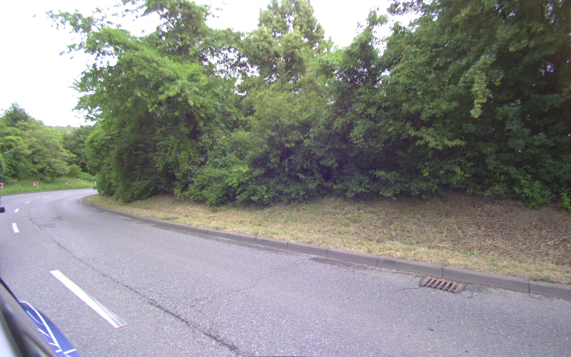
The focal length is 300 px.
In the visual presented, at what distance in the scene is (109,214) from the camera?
1469cm

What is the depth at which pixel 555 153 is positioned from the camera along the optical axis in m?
5.83

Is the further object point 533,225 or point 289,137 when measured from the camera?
point 289,137

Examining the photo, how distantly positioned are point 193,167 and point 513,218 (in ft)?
36.5

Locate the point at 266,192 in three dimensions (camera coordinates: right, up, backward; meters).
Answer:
(-0.49, -0.50, -9.93)

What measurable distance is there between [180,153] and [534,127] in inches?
481

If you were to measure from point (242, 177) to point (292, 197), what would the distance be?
6.38 feet

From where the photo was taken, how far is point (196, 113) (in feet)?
40.7

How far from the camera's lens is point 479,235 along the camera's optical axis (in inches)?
223

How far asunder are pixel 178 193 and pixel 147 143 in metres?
3.58

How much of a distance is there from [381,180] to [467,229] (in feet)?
9.04

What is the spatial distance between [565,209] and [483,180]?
60.3 inches

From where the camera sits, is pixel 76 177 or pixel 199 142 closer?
pixel 199 142

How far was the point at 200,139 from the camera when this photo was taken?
13.2 meters

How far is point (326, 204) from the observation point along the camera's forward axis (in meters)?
8.68

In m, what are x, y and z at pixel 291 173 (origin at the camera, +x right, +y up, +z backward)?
(0.35, 0.12, -9.58)

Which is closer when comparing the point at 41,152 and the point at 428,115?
the point at 428,115

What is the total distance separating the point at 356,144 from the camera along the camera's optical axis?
26.1 feet

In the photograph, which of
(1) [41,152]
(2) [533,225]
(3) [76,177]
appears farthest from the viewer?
(3) [76,177]

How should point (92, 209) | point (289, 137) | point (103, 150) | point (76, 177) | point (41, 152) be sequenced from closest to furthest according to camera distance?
1. point (289, 137)
2. point (92, 209)
3. point (103, 150)
4. point (41, 152)
5. point (76, 177)

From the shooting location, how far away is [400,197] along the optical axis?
757 cm

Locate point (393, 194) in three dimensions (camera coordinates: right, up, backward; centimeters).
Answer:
(274, -40, -720)

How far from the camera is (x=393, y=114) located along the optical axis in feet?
23.6
